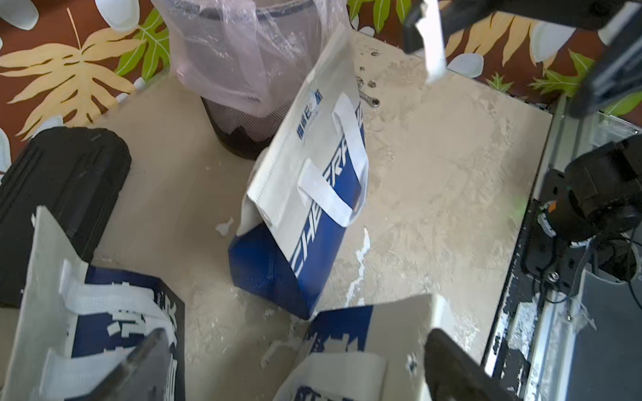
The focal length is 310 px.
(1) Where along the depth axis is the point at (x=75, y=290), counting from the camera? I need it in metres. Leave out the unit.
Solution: 0.24
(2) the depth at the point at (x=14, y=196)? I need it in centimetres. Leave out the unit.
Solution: 39
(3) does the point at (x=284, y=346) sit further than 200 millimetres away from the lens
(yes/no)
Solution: yes
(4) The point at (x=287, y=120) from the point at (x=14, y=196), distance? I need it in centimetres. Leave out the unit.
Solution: 43
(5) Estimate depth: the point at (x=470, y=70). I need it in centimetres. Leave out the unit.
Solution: 73
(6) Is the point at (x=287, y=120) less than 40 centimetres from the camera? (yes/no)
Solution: yes
